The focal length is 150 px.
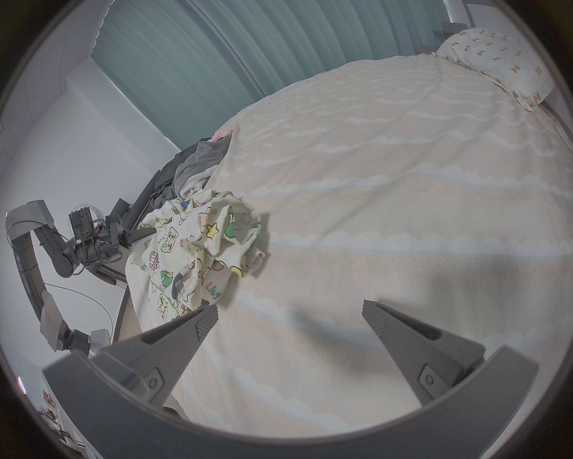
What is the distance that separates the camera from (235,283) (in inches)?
6.79

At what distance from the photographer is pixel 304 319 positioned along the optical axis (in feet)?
0.391

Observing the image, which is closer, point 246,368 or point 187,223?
point 246,368

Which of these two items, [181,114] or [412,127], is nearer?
[412,127]

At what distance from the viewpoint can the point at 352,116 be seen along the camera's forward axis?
0.240m

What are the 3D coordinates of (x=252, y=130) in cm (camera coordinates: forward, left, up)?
(51.1, 12.7, 37.2)

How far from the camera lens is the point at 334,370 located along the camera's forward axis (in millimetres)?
88

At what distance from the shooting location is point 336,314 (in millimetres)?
111

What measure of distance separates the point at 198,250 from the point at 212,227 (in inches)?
1.17

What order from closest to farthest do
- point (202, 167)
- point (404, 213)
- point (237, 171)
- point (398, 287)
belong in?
point (398, 287) < point (404, 213) < point (237, 171) < point (202, 167)

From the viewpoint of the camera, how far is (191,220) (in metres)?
0.172

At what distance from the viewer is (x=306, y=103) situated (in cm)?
40.3

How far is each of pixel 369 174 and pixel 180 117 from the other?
2.347 m

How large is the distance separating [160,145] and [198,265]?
2.627 m

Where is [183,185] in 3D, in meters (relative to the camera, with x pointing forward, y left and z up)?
(0.379, 0.288, 0.125)

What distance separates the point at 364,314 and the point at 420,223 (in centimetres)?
9.0

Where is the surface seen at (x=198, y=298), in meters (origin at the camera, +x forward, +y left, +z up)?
(0.142, 0.092, -0.072)

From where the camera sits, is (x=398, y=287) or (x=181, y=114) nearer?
(x=398, y=287)

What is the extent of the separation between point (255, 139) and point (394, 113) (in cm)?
37.2

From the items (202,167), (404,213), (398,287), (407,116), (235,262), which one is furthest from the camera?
(202,167)

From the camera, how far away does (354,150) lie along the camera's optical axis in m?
0.189

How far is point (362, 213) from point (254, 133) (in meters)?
0.489

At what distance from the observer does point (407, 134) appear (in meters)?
0.157
